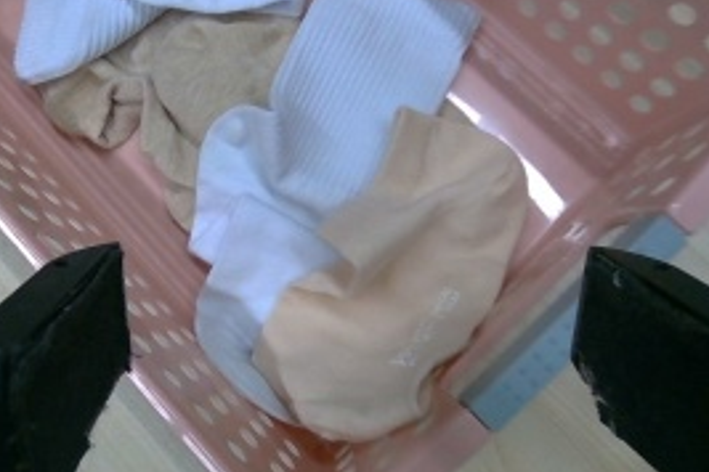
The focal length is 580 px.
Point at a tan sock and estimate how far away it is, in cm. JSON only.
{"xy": [375, 316], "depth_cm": 22.5}
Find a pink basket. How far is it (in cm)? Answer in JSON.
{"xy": [638, 78], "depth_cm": 21.8}
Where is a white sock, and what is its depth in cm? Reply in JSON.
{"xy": [78, 19], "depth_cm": 25.6}
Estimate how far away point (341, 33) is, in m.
0.247
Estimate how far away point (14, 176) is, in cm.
21.1
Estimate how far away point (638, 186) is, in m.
0.198
